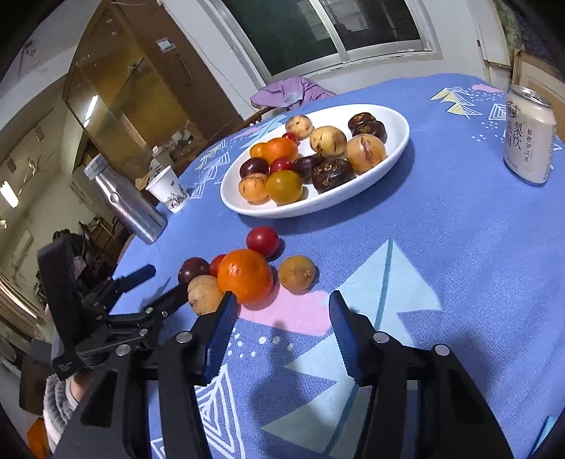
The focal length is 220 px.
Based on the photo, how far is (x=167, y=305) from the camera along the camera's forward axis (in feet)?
0.513

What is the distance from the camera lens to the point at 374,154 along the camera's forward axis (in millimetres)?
185

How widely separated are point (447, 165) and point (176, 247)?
0.391 meters

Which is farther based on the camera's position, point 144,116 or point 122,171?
point 122,171

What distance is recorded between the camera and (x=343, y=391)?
108mm

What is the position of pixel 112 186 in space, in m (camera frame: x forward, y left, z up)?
(0.308, 0.325, 0.102)

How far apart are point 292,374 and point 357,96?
0.507 meters

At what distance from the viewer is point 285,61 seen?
1079 millimetres

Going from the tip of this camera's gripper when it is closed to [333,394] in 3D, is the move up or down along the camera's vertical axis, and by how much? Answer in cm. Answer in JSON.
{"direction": "down", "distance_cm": 6.0}

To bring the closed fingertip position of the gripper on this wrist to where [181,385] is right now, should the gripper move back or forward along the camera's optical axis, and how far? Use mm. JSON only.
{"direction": "back", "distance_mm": 79}

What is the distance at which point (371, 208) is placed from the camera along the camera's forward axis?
7.48 inches

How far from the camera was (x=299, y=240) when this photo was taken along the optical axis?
207 mm

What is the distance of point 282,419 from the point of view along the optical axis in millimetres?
110

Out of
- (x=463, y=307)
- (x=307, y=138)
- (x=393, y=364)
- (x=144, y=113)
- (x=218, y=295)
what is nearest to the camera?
(x=393, y=364)

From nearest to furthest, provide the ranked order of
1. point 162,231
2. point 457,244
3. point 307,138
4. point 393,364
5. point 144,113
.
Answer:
point 393,364 → point 457,244 → point 307,138 → point 162,231 → point 144,113

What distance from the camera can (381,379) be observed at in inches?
2.06

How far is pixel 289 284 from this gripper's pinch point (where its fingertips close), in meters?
0.032

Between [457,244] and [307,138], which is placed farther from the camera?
[307,138]

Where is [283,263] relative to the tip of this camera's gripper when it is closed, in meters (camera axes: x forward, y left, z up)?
(0.039, 0.001, 0.019)

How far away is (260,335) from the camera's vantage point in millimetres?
161

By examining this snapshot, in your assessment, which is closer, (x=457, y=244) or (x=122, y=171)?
(x=457, y=244)

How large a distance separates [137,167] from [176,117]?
0.768m

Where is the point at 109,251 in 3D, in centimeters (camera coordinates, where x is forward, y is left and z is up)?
(283.9, 298.3, -17.9)

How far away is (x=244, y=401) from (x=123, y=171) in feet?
7.151

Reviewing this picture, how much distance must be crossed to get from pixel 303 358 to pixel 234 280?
0.077 m

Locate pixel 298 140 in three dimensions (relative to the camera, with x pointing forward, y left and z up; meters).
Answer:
(0.328, -0.023, 0.163)

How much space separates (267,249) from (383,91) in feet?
1.428
